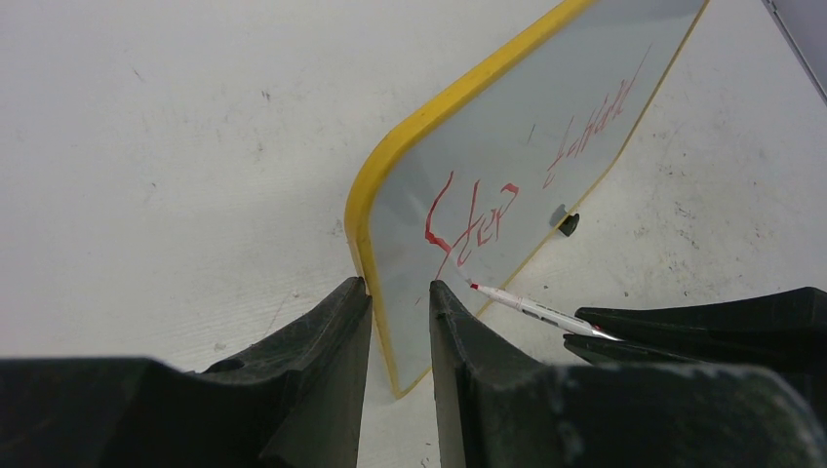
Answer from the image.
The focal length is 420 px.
[request] To get the marker at pixel (575, 326) out of the picture by the longest sideways route, do I slide it left or right?
[reply] left
[request] For the marker at pixel (575, 326) to be kept by the crop, which half of the frame should be trimmed off, right or left?
[reply] left
